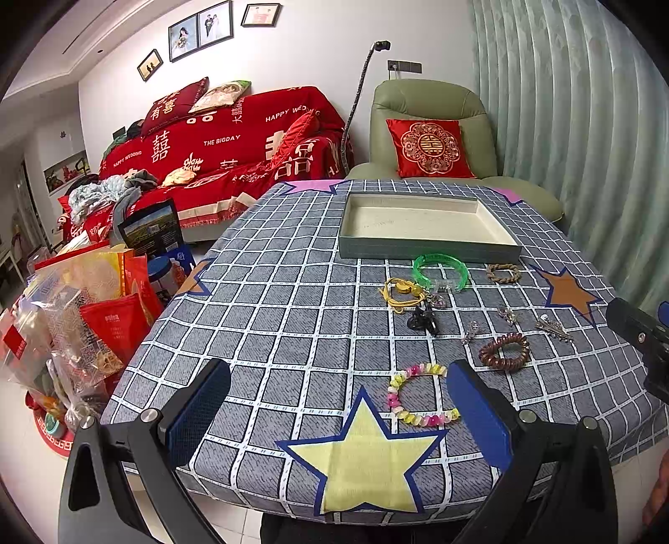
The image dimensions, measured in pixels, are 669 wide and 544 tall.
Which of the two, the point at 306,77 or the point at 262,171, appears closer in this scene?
the point at 262,171

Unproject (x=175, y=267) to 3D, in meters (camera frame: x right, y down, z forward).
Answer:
(-0.437, -0.051, 0.597)

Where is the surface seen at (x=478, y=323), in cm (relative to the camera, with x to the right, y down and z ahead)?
(15.9, 4.2, 25.9)

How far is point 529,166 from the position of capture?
1.01m

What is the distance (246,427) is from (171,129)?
228.2cm

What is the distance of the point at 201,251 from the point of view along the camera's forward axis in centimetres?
142.1

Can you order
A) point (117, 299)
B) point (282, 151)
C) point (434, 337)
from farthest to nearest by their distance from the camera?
1. point (282, 151)
2. point (117, 299)
3. point (434, 337)

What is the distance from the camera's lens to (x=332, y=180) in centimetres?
72.3

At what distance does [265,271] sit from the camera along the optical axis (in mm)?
363

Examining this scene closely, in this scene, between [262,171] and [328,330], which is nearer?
[328,330]

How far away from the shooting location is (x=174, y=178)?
4.741 ft

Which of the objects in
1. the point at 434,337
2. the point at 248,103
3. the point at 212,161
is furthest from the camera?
the point at 212,161

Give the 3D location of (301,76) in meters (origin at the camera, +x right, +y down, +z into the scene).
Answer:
(-0.271, -1.571, 1.447)

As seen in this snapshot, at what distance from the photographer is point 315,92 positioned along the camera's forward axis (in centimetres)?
140.9

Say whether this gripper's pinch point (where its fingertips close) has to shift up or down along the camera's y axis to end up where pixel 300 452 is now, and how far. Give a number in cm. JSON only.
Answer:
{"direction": "down", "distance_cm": 9.2}

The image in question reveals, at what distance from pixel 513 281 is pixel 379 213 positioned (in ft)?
0.95

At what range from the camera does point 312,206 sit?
1.833ft

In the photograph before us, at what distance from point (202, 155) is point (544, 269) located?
2051 millimetres

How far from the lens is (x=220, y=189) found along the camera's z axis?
1172 millimetres

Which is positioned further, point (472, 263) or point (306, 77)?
point (306, 77)

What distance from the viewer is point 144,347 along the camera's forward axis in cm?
24.2

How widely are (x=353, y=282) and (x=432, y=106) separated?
143.0 centimetres

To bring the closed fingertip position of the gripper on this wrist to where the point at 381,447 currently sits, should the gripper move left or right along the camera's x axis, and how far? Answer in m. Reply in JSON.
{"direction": "right", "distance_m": 0.034}

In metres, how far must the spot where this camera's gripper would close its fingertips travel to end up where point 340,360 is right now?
0.11

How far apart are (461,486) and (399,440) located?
65 millimetres

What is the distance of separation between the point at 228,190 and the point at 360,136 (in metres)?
1.07

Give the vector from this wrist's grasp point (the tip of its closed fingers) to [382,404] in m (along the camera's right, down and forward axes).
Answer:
(0.038, 0.064, 0.069)
